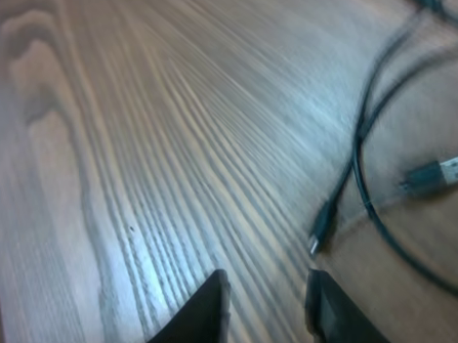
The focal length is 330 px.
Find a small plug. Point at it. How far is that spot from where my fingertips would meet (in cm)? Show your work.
Where the fingertips would meet: at (271, 286), depth ≈ 9.5 cm
Small plug: at (438, 175), depth ≈ 16.5 cm
Forward = object depth − fingertip depth = 16.5 − 9.5 = 7.0 cm
Right of the fingertips ≈ 8.3 cm
Down from the fingertips ≈ -2.9 cm
Distance = √(forward² + right² + down²) = √(7.0² + 8.3² + (-2.9)²) = 11.2 cm
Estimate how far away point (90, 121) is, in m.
0.286
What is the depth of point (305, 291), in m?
0.168
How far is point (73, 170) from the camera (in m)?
0.270
